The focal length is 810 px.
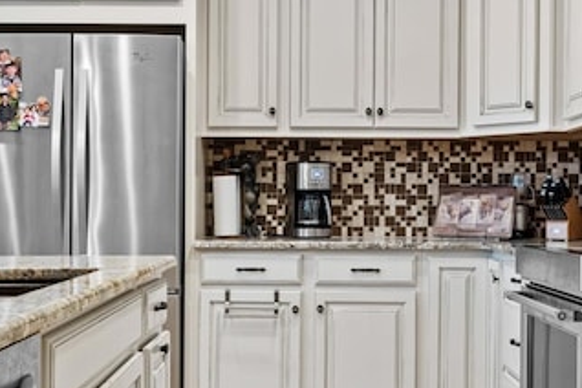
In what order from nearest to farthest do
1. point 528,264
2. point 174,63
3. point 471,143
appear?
1. point 528,264
2. point 174,63
3. point 471,143

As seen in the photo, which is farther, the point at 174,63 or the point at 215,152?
the point at 215,152

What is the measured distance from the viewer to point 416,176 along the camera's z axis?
4.19 m

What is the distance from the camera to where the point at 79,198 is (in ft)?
11.3

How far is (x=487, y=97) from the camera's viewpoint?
3.72 m

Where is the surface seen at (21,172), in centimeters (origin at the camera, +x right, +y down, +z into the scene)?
(-115, -9, 348)

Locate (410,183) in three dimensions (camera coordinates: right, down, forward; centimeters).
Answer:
(62, -5, 419)

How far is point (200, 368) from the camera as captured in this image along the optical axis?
3.59m

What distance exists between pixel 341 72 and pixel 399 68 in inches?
10.9

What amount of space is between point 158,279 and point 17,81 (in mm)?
1608

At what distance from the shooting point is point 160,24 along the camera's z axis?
3.70m

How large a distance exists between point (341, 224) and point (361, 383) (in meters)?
0.91

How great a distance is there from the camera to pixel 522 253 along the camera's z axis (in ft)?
9.23

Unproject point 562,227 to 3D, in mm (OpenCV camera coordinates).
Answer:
(1157, 144, 3440)

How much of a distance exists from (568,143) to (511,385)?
1522 millimetres

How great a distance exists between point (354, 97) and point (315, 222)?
64 cm

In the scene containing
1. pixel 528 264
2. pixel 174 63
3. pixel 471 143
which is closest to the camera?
pixel 528 264

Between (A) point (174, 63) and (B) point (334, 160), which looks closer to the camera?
(A) point (174, 63)

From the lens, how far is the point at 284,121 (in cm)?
386

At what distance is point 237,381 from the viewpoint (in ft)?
11.8

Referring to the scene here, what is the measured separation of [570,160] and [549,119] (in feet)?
2.22

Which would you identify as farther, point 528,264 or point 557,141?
point 557,141

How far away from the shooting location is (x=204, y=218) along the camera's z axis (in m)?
4.02
